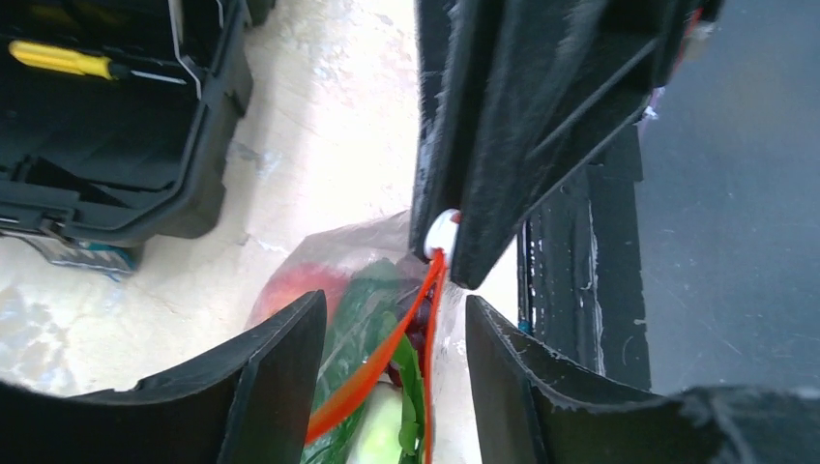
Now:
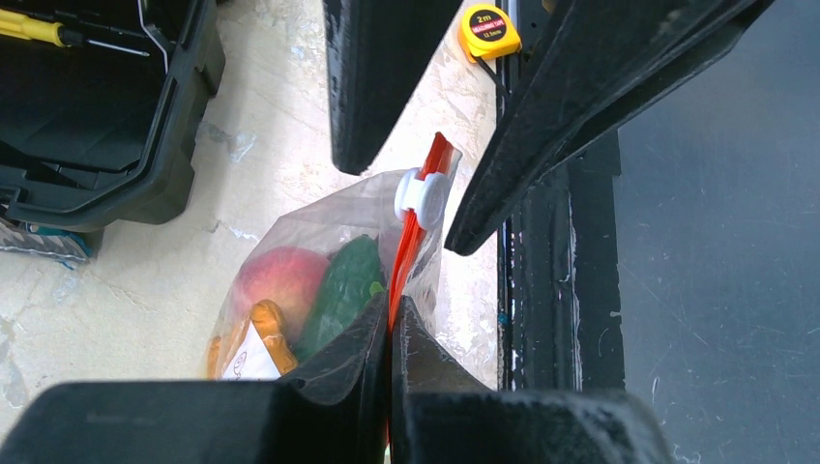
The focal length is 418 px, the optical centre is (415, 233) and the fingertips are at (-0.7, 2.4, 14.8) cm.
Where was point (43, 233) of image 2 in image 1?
[93, 248]
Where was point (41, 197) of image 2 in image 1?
[91, 216]
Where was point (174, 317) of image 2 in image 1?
[208, 326]
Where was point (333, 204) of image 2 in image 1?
[359, 228]
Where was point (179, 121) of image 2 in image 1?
[210, 142]
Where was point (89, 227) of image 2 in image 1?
[132, 242]
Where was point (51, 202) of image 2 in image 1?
[100, 220]
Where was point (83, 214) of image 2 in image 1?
[127, 230]
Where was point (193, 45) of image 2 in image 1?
[223, 72]
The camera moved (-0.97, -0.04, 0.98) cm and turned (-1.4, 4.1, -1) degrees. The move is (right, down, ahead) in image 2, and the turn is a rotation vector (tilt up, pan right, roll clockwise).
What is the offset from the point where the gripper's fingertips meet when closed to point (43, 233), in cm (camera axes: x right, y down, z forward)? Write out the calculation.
Same point in image 1: (93, 248)
Lens distortion: small
Without the rotation = (93, 248) rotated by (1.4, -4.1, 1) degrees = (42, 232)
Parallax in x = 42 − 43 = -1 px, too small to triangulate
Estimated depth ≈ 27.0 cm
Right of the camera ≈ -24.3 cm
Down from the camera ≈ 0.0 cm
From the fingertips = (right, down, depth) − fingertips = (-24.3, 0.0, 27.0) − (-0.7, 2.4, 14.8) = (-23.6, -2.4, 12.2) cm
Between the fingers? no
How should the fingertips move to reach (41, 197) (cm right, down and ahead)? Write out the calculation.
Same point in image 1: (91, 216)
Lens distortion: small
Without the rotation = (91, 216) rotated by (1.4, -4.1, 1) degrees = (40, 198)
Parallax in x = 40 − 41 = -1 px, too small to triangulate
Estimated depth ≈ 23.9 cm
Right of the camera ≈ -21.7 cm
Down from the camera ≈ -2.1 cm
From the fingertips = (right, down, depth) − fingertips = (-21.7, -2.1, 23.9) − (-0.7, 2.4, 14.8) = (-21.0, -4.5, 9.1) cm
Between the fingers? no
